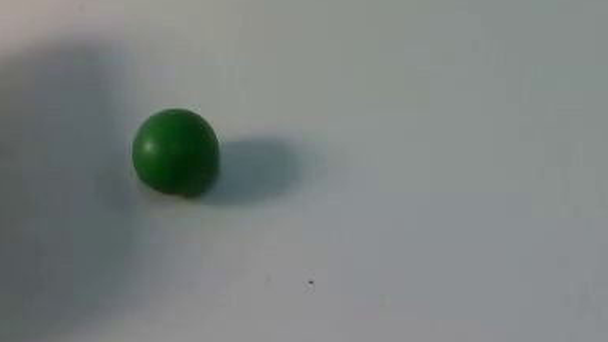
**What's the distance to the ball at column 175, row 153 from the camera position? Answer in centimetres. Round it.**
47 centimetres.

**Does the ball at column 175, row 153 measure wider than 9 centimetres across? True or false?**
False.

